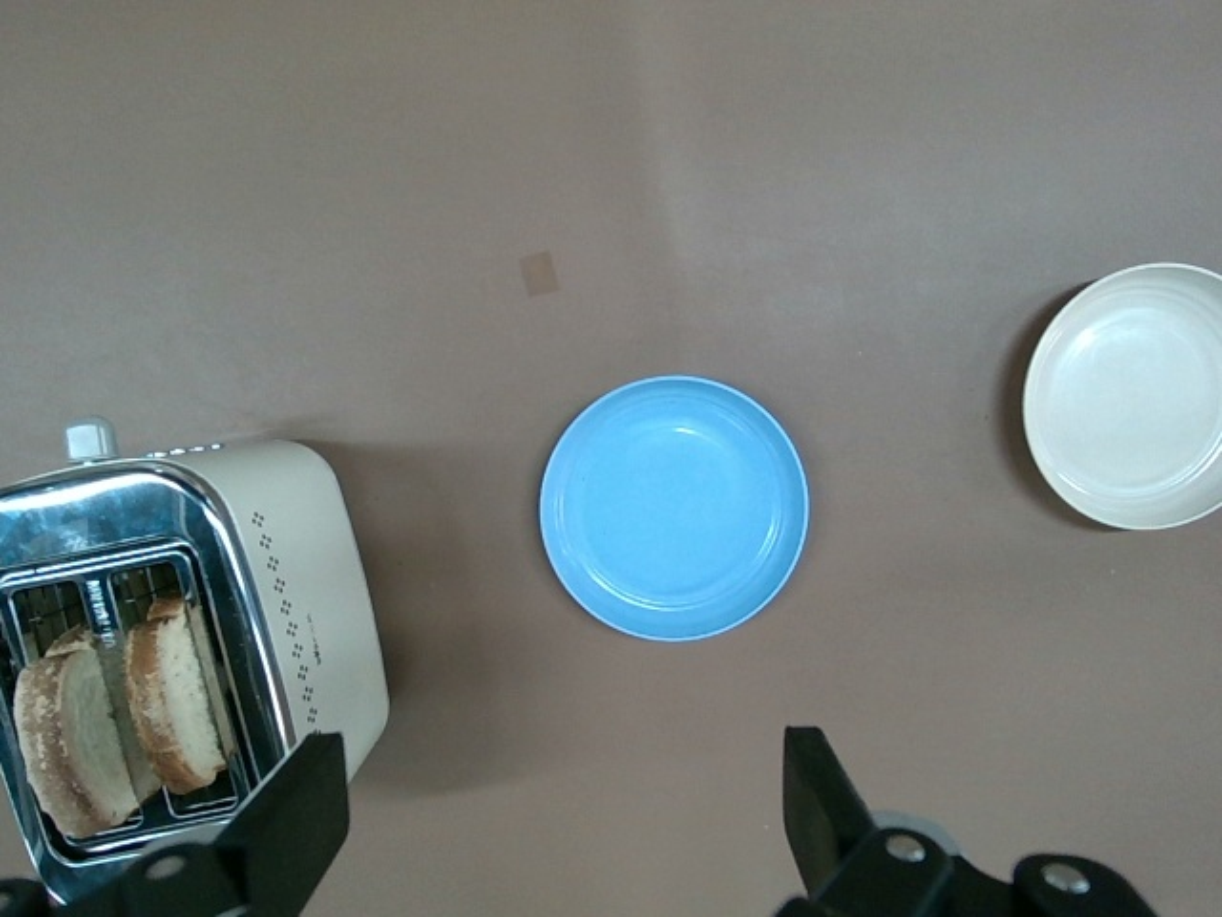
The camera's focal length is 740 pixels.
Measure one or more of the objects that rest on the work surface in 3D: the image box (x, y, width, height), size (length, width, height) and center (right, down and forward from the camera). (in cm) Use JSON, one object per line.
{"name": "blue plate", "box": [540, 376, 270, 264], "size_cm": [19.6, 19.4, 1.7], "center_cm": [4.9, 3.9, 56.3]}

